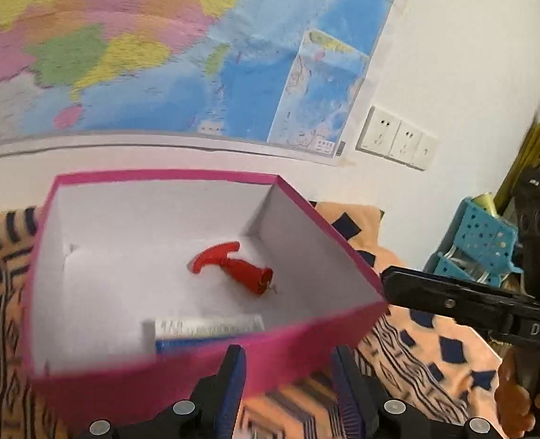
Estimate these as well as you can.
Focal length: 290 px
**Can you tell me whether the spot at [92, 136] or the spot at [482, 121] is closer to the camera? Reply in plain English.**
The spot at [92, 136], I think.

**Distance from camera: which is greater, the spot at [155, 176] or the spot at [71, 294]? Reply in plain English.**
That's the spot at [155, 176].

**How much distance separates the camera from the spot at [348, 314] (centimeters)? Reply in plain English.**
20.6 cm or so.

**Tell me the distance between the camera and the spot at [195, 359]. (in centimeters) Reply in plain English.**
Roughly 14.0 cm.

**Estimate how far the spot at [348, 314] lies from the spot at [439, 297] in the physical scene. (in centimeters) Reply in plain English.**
Best guess: 8.6 cm.

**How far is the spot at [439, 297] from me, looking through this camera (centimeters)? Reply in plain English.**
It's about 13.3 cm away.

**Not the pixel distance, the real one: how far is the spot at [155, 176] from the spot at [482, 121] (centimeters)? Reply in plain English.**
Around 83.6 cm, point to point.

